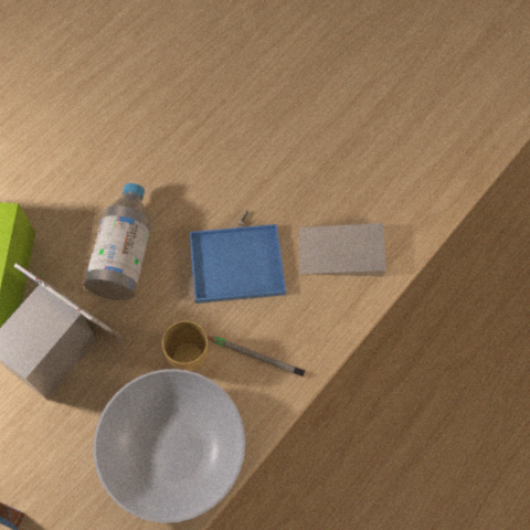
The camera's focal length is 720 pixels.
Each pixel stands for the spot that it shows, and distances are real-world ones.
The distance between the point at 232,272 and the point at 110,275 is 17.3 cm.
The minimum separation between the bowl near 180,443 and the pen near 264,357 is 7.3 cm.
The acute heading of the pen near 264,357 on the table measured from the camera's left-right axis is 21 deg.
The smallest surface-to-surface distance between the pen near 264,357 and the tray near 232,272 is 4.9 cm.
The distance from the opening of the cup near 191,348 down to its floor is 5.9 cm.
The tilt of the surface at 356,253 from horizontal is 10 deg.
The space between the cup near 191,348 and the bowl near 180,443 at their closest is 0.5 cm.
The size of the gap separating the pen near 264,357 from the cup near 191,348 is 1.3 cm.
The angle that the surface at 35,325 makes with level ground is 0 deg.
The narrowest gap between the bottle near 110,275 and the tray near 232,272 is 5.6 cm.
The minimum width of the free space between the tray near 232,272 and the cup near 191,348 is 5.2 cm.
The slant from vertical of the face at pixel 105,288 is 0 deg.
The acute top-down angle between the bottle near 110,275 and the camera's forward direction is 5 deg.
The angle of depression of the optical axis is 65 deg.
